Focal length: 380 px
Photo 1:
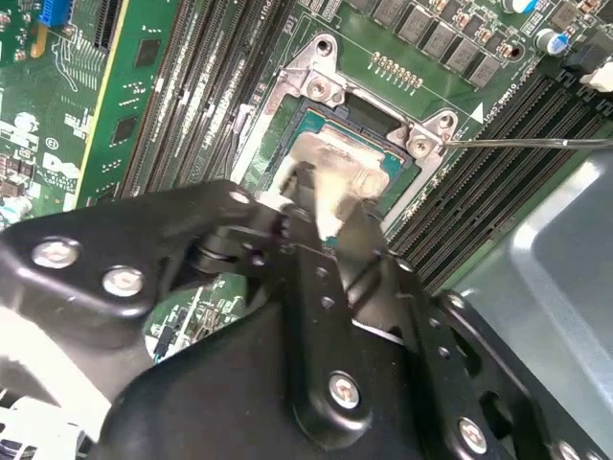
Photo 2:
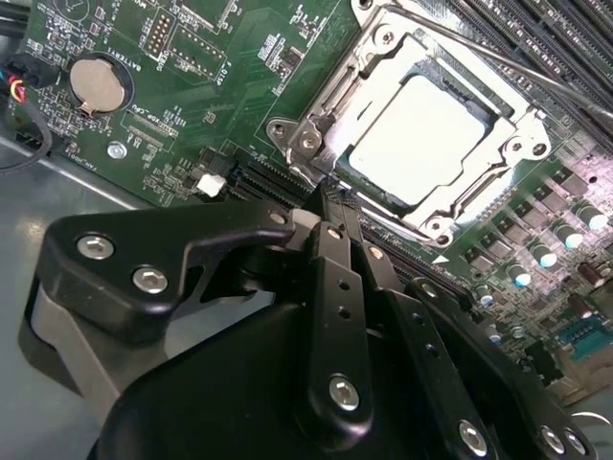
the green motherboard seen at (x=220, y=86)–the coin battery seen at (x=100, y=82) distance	4.4 centimeters
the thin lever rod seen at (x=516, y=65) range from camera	14.0 centimeters
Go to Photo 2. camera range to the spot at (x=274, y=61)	14.2 centimeters
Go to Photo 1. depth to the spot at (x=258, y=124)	15.2 centimeters
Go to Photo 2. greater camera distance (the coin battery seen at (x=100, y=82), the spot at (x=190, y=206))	the coin battery seen at (x=100, y=82)
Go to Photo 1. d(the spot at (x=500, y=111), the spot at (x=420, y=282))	8.1 centimeters
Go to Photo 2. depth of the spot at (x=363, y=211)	17.4 centimeters
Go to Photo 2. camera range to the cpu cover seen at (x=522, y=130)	15.1 centimeters
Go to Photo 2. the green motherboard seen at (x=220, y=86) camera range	14.7 centimeters
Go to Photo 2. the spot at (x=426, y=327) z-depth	9.0 centimeters
